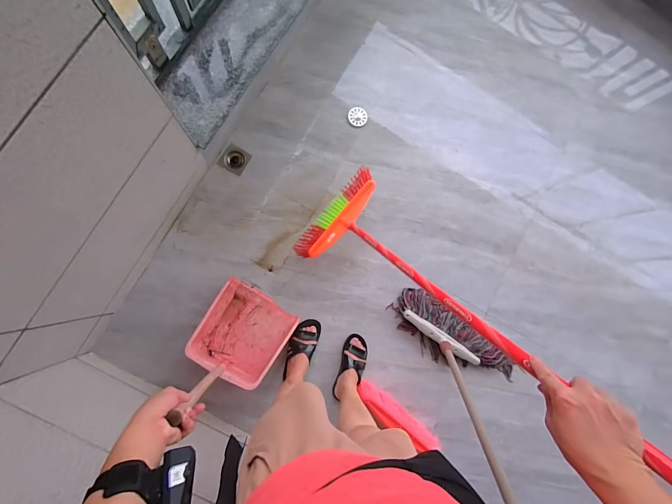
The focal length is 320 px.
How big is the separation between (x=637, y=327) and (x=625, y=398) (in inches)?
12.16

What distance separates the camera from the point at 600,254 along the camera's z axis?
1.473m

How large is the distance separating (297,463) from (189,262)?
895mm

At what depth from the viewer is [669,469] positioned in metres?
0.310

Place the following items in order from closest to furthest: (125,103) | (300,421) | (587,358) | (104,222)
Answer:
(300,421)
(125,103)
(104,222)
(587,358)

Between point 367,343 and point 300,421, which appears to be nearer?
point 300,421

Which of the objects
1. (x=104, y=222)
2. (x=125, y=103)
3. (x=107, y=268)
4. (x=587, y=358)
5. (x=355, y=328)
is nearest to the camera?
(x=125, y=103)

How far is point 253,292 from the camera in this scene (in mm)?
1162

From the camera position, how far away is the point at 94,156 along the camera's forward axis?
640mm

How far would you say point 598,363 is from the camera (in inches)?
53.71

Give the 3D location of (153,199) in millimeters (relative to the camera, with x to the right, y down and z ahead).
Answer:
(-532, -153, 928)

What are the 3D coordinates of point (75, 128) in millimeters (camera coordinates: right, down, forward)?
(-461, -219, 565)

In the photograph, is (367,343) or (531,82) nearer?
(367,343)

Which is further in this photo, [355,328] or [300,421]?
[355,328]

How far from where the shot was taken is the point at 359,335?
121.7 centimetres

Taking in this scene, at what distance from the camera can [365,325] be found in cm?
122.9

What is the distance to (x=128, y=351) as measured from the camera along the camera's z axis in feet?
3.526

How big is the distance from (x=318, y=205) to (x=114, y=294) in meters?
0.741

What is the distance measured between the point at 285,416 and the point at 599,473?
41.6 cm

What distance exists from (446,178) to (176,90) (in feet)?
3.388

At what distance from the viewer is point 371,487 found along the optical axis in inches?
12.09

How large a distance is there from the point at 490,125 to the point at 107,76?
1.310 m

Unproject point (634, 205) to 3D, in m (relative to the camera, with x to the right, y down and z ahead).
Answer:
(1.367, -0.215, 1.463)
